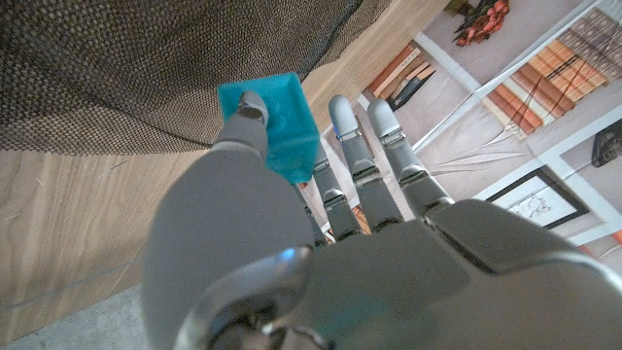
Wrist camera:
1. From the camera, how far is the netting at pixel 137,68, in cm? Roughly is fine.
20
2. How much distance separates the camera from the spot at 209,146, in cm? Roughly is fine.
36
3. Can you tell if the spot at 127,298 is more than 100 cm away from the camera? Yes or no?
No
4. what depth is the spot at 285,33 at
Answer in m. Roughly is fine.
0.27
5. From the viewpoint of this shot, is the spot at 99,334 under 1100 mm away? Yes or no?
Yes
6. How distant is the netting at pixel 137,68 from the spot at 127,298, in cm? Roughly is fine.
79
